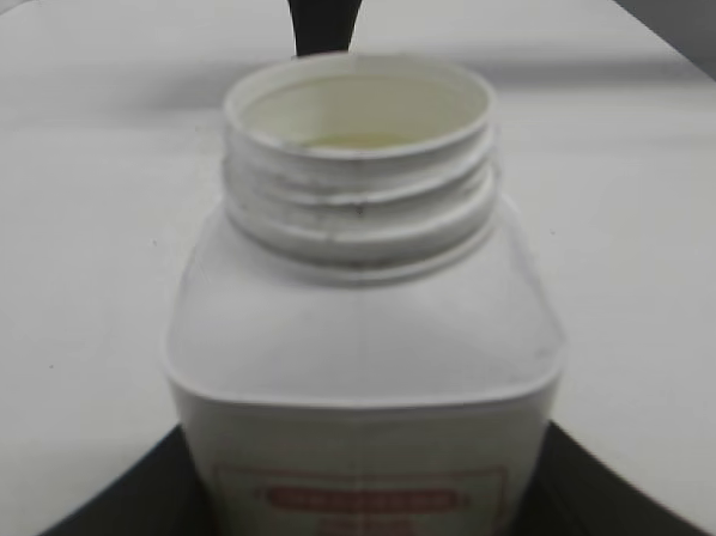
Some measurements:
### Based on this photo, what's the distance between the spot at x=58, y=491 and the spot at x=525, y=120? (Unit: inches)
11.1 inches.

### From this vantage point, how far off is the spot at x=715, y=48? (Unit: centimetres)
64.8 centimetres.

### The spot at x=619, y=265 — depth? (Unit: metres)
0.224 metres.

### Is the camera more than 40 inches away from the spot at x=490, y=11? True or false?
False.

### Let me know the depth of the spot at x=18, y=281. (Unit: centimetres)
21.6 centimetres.

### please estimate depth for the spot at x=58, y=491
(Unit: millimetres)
150 millimetres.

